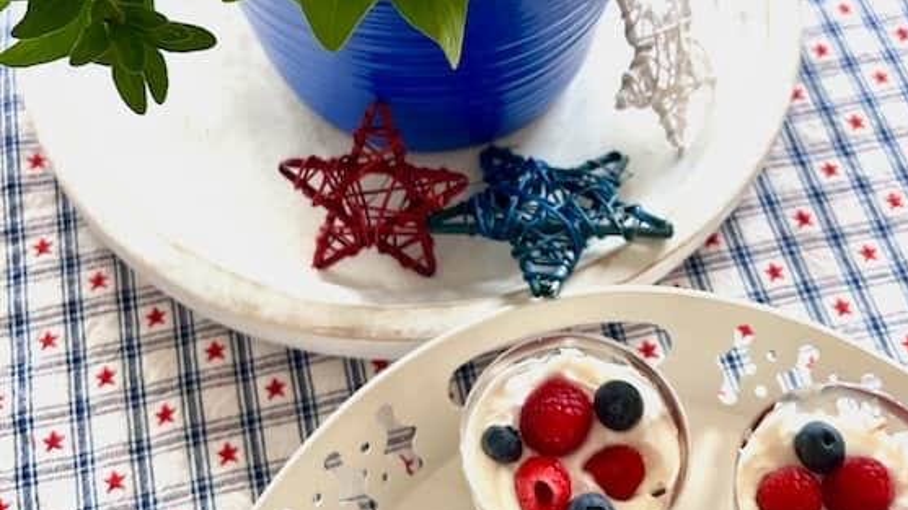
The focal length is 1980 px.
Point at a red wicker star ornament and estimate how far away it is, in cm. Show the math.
Position in the image: (375, 196)
Opposite edges: (287, 160), (432, 238)
Size in pixels = sqrt((432 - 287)^2 + (238 - 160)^2) = 165 px
Real size ≈ 5.5 cm
Distance = focal length * real size / size in pixels = 1980 * 5.5 / 165 = 66.0 cm
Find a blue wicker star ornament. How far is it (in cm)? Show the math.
Position in the image: (548, 212)
Opposite edges: (431, 215), (672, 225)
Size in pixels = sqrt((672 - 431)^2 + (225 - 215)^2) = 241 px
Real size ≈ 8.1 cm
Distance = focal length * real size / size in pixels = 1980 * 8.1 / 241 = 66.5 cm
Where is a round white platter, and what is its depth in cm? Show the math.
Position in the image: (365, 302)
Opposite edges: (92, 224), (796, 67)
Size in pixels = sqrt((796 - 92)^2 + (224 - 67)^2) = 721 px
Real size ≈ 25.3 cm
Distance = focal length * real size / size in pixels = 1980 * 25.3 / 721 = 69.5 cm
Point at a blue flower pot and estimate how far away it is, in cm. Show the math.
Position in the image: (421, 75)
Opposite edges: (281, 72), (590, 43)
Size in pixels = sqrt((590 - 281)^2 + (72 - 43)^2) = 310 px
Real size ≈ 10.2 cm
Distance = focal length * real size / size in pixels = 1980 * 10.2 / 310 = 65.1 cm
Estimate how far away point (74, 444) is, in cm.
64.6
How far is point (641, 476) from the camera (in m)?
0.60
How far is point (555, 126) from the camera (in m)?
0.70
